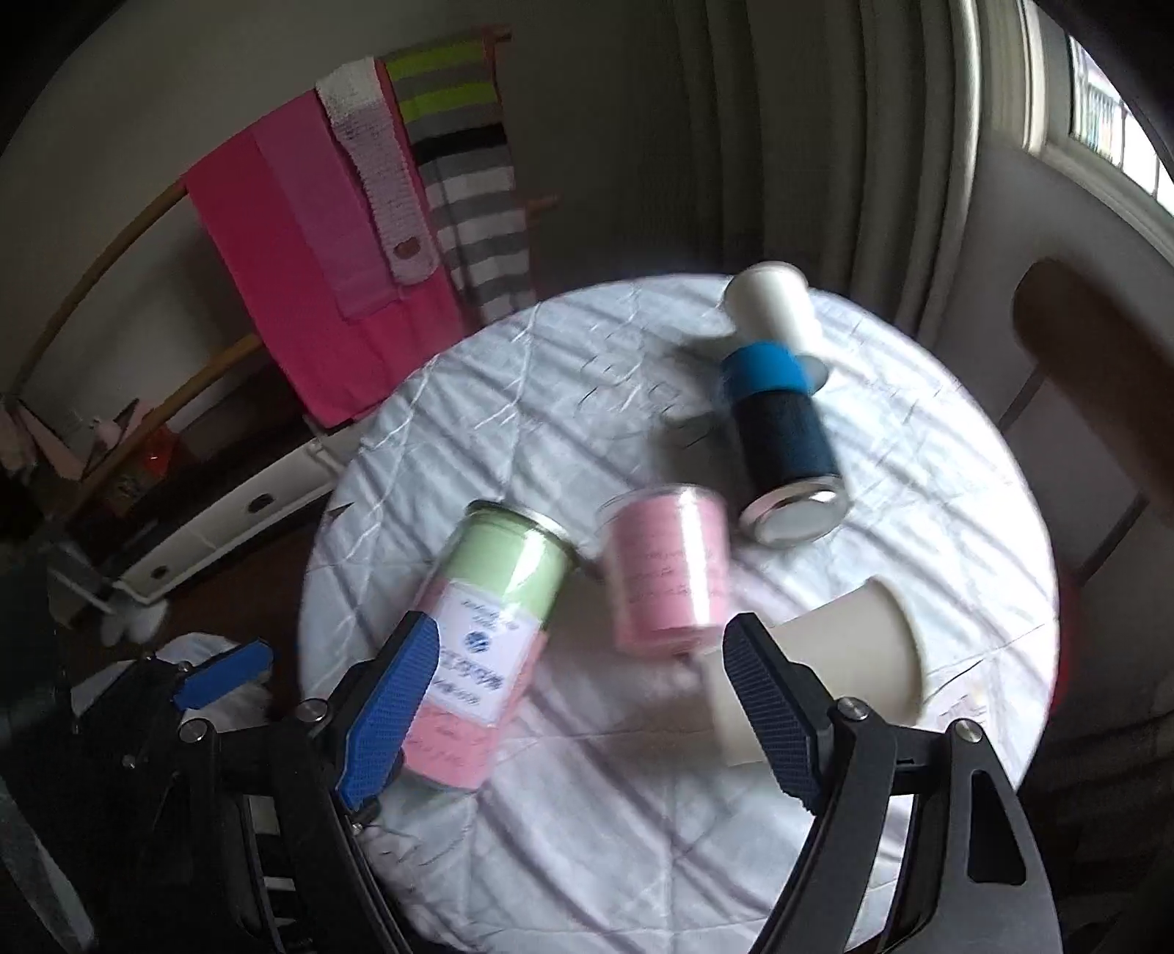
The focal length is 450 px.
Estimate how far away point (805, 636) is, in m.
0.156
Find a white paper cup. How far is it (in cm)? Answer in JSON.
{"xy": [863, 649], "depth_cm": 13.8}
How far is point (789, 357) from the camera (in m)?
0.245
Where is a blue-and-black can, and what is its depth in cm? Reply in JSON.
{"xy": [784, 448], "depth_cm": 20.9}
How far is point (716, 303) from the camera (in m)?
0.377
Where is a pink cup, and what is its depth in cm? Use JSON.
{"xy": [668, 565], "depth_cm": 19.1}
